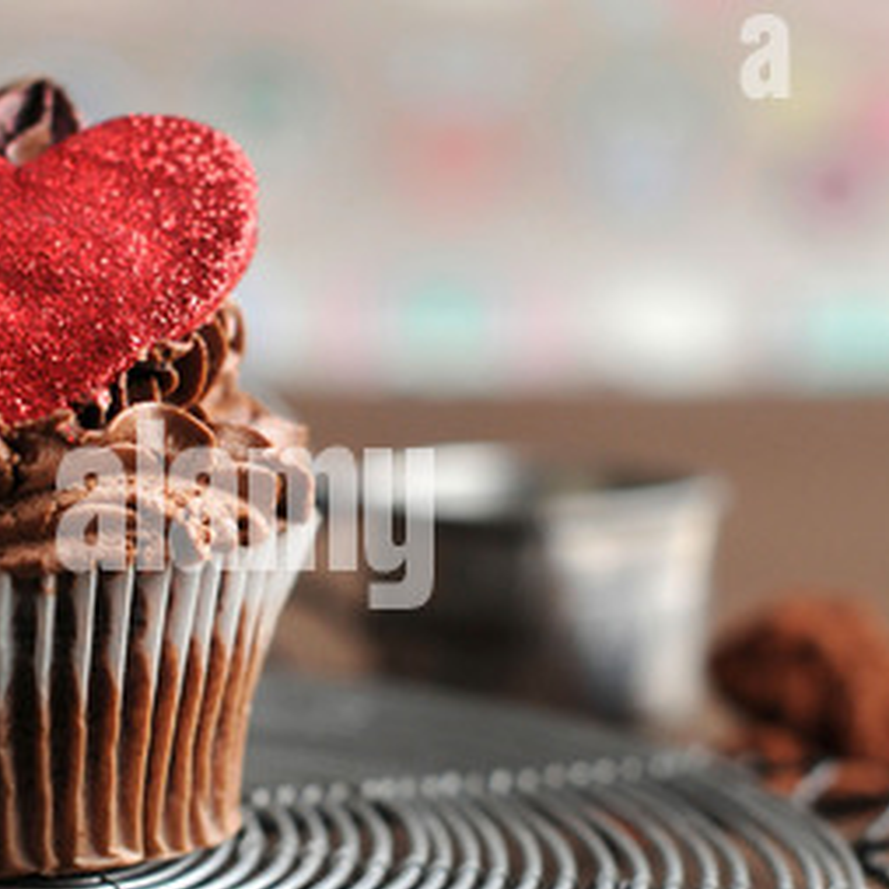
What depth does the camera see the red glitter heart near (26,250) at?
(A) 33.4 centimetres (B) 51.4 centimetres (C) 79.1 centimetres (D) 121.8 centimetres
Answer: A
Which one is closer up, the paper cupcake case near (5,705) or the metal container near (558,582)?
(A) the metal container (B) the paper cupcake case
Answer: B
